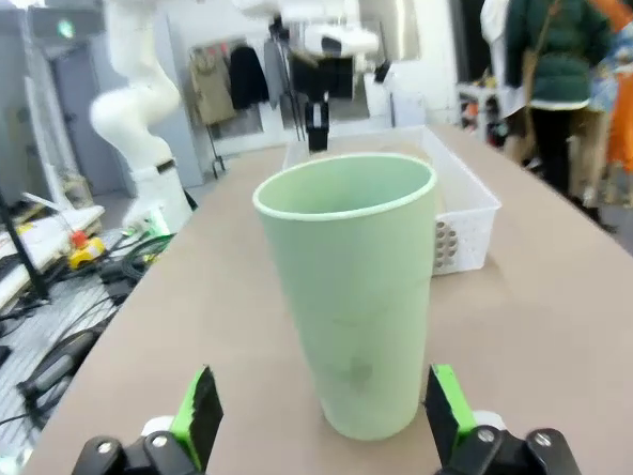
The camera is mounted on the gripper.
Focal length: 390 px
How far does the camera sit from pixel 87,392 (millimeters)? 291 mm
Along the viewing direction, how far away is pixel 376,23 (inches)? 137.1 in
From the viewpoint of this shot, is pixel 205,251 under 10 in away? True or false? false
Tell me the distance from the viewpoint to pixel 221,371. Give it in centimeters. 30.1 cm
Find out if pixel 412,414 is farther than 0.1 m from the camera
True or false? true
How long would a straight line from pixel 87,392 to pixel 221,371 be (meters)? 0.135 m
